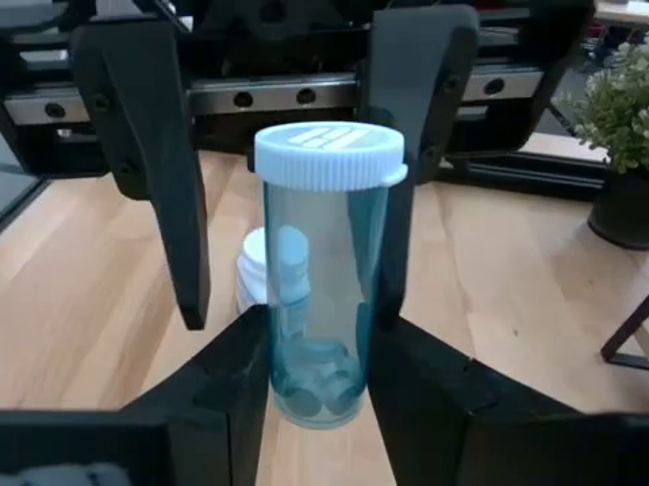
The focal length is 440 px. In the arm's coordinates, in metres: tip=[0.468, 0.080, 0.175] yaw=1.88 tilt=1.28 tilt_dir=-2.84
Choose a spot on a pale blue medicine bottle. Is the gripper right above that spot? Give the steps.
Pale blue medicine bottle: pixel (330, 166)
Where the gripper would land: (312, 318)
Offset right in the image ~ -0.004 m
Offset up in the image ~ -0.012 m, ignoring height (the point only appears above the landing spot because of the viewpoint)
Image right, in the arm's axes = (cos(yaw), sin(yaw)) = (cos(1.88), sin(1.88)) = (-0.304, 0.953)
Image up, in the arm's axes = (-sin(yaw), cos(yaw)) = (-0.953, -0.304)
Move = offset right * image right + offset up * image up = -0.004 * (-0.304, 0.953) + (-0.012) * (-0.953, -0.304) = (0.013, 0.000) m
Target = tip + move = (0.468, 0.080) + (0.013, 0.000) = (0.481, 0.080) m
Length of the move = sqrt(0.013**2 + 0.000**2) = 0.013 m
Lined up (within 0.02 m)? 0.013 < 0.02, so yes
